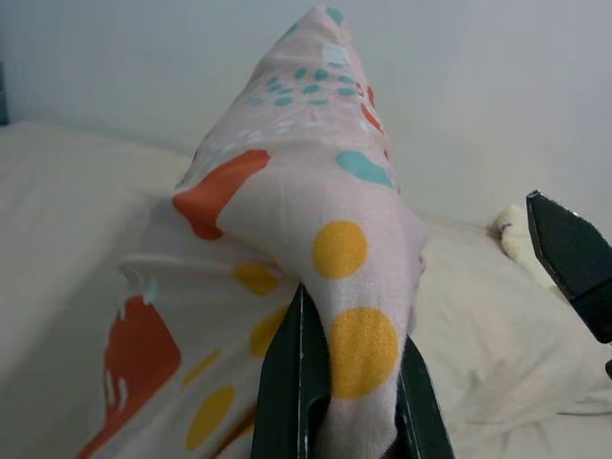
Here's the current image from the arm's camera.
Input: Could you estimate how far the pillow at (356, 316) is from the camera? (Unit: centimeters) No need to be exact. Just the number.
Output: 7
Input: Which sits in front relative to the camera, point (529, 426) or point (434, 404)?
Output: point (434, 404)
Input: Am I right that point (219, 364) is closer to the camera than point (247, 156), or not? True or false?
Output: true
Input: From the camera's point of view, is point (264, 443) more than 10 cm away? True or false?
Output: false
